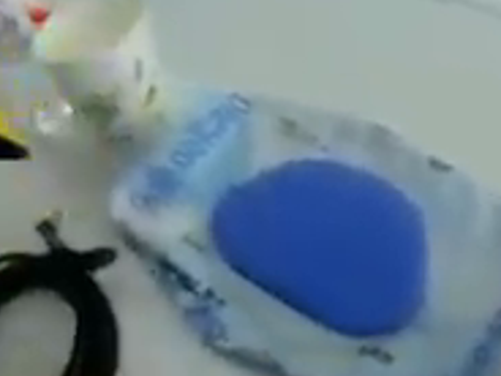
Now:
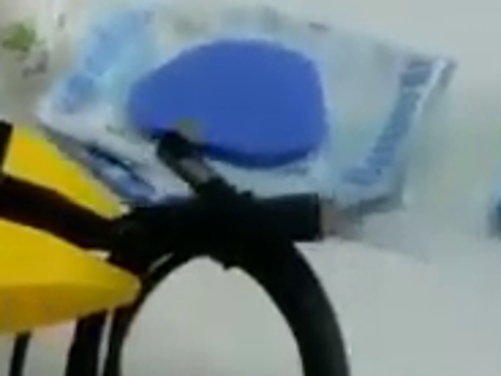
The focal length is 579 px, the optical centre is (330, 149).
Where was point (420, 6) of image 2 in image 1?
out of view
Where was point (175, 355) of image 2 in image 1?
out of view
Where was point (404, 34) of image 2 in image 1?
out of view
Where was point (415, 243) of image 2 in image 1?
out of view
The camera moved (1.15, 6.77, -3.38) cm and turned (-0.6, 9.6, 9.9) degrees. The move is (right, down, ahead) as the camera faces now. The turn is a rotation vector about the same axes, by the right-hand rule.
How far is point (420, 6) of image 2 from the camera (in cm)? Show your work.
Match in image 1: out of view, so can't triangulate
Estimated depth ~ 34.3 cm
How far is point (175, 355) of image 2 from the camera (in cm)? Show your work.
Match in image 1: out of view, so can't triangulate
Estimated depth ~ 21.0 cm
